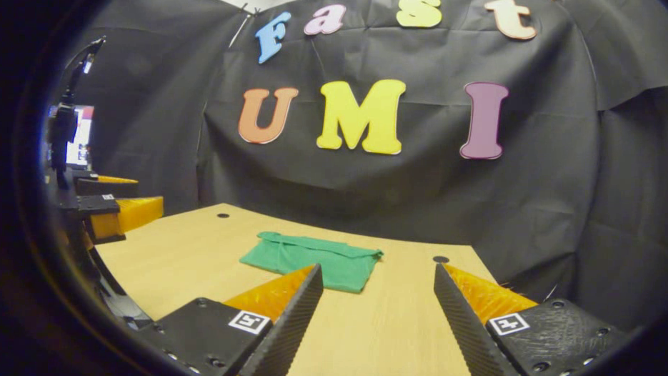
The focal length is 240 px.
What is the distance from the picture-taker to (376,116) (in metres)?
0.81

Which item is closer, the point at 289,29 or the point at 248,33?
the point at 289,29

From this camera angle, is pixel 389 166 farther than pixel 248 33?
No

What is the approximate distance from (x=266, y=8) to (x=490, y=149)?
168.9cm

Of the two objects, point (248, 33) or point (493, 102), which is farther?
point (248, 33)

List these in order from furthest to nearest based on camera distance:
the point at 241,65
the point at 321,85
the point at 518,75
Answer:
the point at 241,65 → the point at 321,85 → the point at 518,75

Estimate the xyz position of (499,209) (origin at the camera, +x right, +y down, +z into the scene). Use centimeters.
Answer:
(58.3, 10.5, 66.1)

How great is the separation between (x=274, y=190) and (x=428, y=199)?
675mm

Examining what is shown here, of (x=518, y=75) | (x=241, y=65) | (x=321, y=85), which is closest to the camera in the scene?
(x=518, y=75)

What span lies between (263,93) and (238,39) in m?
0.64

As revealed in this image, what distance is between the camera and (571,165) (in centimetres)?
45.8

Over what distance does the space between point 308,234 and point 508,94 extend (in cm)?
94.6

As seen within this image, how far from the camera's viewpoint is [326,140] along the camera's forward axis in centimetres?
91.2

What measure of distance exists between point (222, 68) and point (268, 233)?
3.656 feet

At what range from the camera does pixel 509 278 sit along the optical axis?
1.977 feet

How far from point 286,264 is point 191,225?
18.58 inches

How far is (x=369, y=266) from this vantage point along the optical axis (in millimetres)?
633

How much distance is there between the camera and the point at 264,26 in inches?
41.10

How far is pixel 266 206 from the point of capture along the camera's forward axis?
1095 mm

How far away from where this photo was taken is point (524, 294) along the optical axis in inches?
22.08

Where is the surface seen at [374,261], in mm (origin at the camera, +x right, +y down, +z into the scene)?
(114, 258, 668)

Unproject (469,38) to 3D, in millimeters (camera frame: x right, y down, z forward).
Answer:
(495, -658, 587)

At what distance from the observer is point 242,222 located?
35.27 inches
